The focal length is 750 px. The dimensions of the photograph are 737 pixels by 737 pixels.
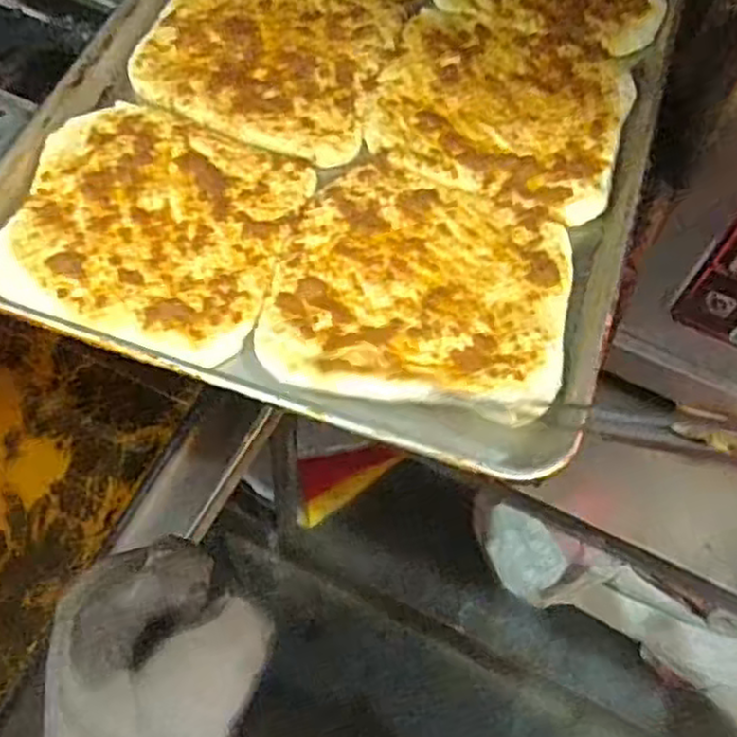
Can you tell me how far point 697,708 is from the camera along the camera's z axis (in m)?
1.067

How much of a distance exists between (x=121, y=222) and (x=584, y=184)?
316mm

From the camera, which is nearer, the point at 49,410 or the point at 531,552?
the point at 49,410

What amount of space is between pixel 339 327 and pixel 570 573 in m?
0.723

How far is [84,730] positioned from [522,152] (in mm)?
461

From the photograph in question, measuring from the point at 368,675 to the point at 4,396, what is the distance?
86.1cm

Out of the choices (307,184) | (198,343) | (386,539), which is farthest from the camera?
(386,539)

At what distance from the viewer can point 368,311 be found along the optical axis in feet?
1.579

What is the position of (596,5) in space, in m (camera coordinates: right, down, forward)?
(0.185, -0.295, 0.647)

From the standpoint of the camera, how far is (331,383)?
43.4 cm

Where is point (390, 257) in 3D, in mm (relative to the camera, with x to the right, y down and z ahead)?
(14, -73, 508)

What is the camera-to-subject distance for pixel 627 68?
61.2cm

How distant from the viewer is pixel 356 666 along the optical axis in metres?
1.272

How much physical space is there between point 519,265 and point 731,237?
0.616 feet

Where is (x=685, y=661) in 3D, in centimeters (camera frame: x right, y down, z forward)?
(45.3, 42.2, 106.2)

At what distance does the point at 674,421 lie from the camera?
73.2 centimetres

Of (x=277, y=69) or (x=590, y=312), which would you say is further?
(x=277, y=69)

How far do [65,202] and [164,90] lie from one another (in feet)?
0.405

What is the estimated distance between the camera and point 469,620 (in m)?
1.116

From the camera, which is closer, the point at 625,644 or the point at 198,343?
the point at 198,343

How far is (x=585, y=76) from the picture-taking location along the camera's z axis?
0.603 m

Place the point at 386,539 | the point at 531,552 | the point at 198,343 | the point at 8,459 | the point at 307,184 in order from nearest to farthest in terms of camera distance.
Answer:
the point at 198,343 → the point at 307,184 → the point at 8,459 → the point at 531,552 → the point at 386,539

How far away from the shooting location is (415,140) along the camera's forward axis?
1.825 feet
